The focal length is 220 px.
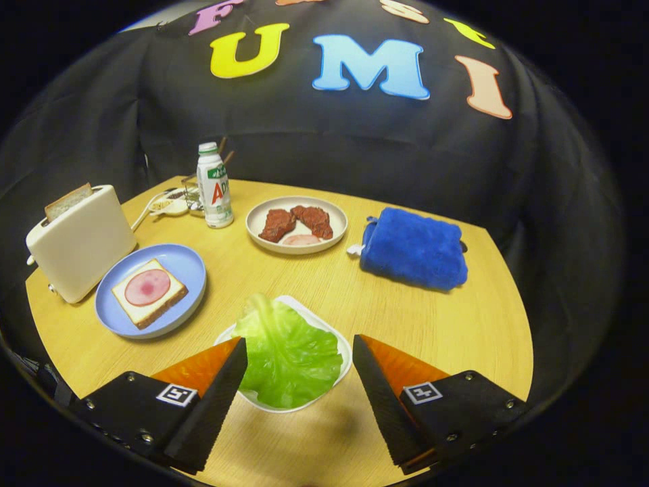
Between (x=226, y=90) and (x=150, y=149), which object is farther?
(x=150, y=149)

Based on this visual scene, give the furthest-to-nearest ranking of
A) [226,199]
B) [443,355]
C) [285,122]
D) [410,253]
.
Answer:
[285,122]
[226,199]
[410,253]
[443,355]

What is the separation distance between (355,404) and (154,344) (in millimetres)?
241

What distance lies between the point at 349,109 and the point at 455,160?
1.054 ft

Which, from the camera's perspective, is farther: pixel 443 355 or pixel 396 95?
pixel 396 95

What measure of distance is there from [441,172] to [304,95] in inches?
17.17

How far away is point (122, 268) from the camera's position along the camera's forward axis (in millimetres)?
244

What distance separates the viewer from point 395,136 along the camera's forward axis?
48.4 cm

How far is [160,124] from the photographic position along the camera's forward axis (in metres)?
0.572

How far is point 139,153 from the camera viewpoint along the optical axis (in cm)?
60.0

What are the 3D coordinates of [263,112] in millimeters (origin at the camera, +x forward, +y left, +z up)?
(511, 168, 446)

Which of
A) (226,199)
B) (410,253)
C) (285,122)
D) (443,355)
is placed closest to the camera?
(443,355)

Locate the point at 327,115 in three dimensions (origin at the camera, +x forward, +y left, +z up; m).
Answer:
(0.487, -0.018, 0.393)

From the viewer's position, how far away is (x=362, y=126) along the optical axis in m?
0.488

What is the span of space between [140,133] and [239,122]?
50.8cm

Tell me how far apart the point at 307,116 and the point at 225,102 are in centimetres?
28.5

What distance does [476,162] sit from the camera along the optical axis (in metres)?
0.444

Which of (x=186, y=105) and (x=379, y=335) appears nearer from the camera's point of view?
(x=379, y=335)

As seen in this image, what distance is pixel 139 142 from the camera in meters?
0.563

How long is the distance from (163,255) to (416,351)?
1.365 feet

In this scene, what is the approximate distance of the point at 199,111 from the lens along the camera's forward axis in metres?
0.525

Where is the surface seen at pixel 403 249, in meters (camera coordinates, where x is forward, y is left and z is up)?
(0.289, -0.111, -0.010)

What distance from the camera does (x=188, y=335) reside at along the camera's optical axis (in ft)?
0.648
